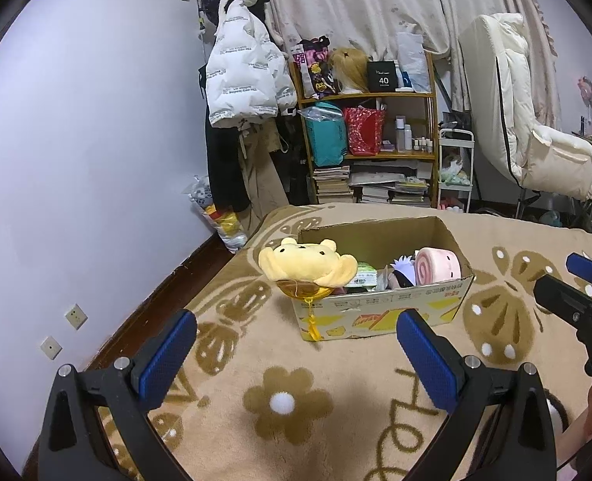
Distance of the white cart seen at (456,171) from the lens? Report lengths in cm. 100.3
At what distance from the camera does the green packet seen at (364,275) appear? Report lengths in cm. 35.1
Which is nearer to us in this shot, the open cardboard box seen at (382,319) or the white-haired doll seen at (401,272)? open cardboard box
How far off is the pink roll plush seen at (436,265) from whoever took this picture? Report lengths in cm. 28.2
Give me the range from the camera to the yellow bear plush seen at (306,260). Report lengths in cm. 26.5
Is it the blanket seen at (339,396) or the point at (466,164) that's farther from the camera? point at (466,164)
